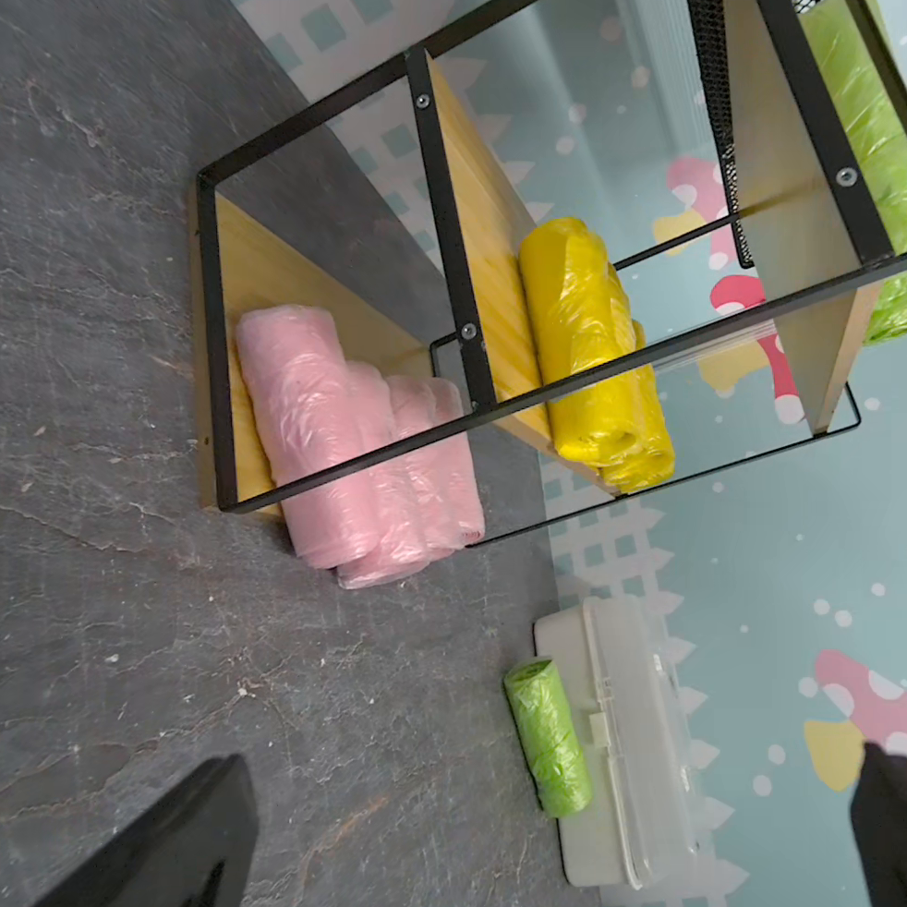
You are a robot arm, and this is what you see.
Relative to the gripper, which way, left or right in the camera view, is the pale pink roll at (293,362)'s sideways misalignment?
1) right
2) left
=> 2
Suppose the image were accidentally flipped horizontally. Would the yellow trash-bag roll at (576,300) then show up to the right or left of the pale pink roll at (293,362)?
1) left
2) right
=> 1
